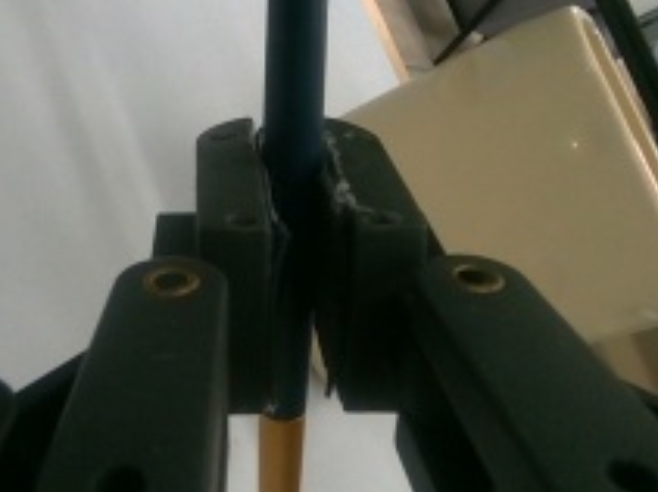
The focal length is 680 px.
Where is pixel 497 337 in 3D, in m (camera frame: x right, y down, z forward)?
(0.016, 0.009, 0.068)

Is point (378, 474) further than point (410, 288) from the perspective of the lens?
Yes

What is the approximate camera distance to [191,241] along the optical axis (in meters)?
0.087

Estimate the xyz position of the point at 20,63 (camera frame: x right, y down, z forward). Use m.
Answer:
(-0.078, -0.046, 0.160)

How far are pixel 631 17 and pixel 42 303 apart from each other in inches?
44.30

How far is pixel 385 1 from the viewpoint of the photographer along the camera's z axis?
309.4cm

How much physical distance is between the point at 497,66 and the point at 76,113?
109 millimetres

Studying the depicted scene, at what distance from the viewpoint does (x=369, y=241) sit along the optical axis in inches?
3.17

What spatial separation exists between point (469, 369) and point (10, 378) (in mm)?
104

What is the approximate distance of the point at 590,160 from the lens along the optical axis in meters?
0.167

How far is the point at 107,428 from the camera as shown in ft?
0.172

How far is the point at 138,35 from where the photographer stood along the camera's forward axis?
207mm

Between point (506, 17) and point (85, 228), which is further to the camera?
point (506, 17)

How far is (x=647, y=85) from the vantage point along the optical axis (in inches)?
42.53

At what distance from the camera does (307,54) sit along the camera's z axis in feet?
0.316

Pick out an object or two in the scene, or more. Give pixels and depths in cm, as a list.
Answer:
- dark blue pen (297, 14): 9.4 cm

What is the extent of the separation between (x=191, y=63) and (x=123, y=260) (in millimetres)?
89

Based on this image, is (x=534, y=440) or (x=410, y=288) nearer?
(x=534, y=440)
